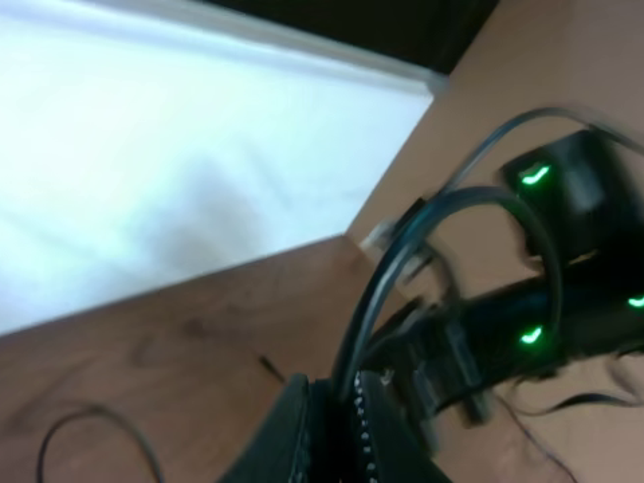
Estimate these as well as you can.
How much distance separates the camera from the point at column 46, row 66? Reply in plain English.
The camera depth at the point at column 46, row 66 is 32.1 cm.
What is the depth separation between the point at column 31, row 130 and the point at column 321, row 113, the farther of the two? Reply in plain English.
Measured from the camera, the point at column 321, row 113 sits behind the point at column 31, row 130 by 25.4 cm.
Tell me the distance from the camera to the point at column 8, row 132. Reply in plain English.
Measured from the camera, the point at column 8, row 132 is 33.6 cm away.
How big is the depth gap between the point at column 38, row 52 and the point at column 314, row 416? Reply in plain English.
The difference in camera distance, the point at column 38, row 52 minus the point at column 314, row 416, is 23.0 cm.
what depth is the point at column 293, row 73 at
Reply in plain English.
The camera sees the point at column 293, row 73 at a depth of 50.7 cm.
What's the straight distance from the point at column 8, row 132 over to the point at column 293, row 73? Reply in plain English.
Measured point to point, the point at column 8, row 132 and the point at column 293, row 73 are 29.0 cm apart.
How far apart, point to point, are the point at column 46, row 66 and the point at column 321, row 113? Reply in plain English.
Between the point at column 46, row 66 and the point at column 321, row 113, the distance is 34.9 cm.
